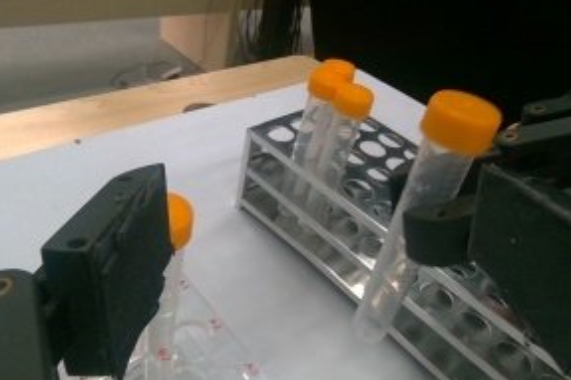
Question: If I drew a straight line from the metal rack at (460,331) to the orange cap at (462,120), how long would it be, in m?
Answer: about 0.151 m

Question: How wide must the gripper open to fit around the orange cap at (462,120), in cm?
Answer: about 2.0 cm

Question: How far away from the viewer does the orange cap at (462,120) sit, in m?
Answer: about 0.119 m

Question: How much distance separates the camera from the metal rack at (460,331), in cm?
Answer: about 22.6 cm

